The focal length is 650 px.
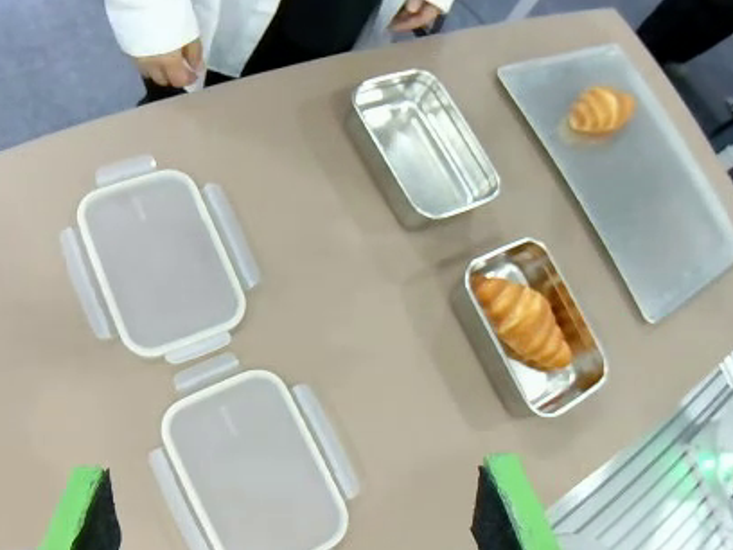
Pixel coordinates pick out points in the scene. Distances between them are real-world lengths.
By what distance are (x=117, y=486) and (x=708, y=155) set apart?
1.03 meters

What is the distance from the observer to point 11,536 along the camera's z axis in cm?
48.4

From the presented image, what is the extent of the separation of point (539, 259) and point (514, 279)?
4.1 centimetres

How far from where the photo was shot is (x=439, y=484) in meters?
0.64

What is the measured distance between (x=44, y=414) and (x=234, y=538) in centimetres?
21.0

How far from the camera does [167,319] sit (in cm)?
60.3

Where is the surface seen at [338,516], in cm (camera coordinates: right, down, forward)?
(-2.3, 23.1, 59.4)

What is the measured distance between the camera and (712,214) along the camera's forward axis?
0.96 m

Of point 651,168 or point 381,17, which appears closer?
point 381,17

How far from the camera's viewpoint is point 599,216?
0.86m

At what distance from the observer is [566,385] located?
72.9 cm

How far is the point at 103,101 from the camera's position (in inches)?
63.76

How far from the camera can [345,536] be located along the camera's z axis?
59.0 cm

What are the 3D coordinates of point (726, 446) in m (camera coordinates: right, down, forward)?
(0.600, 0.273, 0.938)

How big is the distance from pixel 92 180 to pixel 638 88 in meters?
0.86

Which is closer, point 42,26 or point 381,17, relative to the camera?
point 381,17

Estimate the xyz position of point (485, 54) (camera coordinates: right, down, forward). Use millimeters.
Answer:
(177, -318, 902)

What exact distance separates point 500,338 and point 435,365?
3.38 inches

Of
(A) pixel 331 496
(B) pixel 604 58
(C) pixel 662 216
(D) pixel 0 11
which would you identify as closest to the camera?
(A) pixel 331 496

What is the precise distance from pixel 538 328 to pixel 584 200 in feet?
0.80

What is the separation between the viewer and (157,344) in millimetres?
589

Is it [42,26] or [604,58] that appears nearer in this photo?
[604,58]

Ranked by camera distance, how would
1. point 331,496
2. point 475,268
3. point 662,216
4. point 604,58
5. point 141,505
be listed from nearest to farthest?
point 141,505 < point 331,496 < point 475,268 < point 662,216 < point 604,58
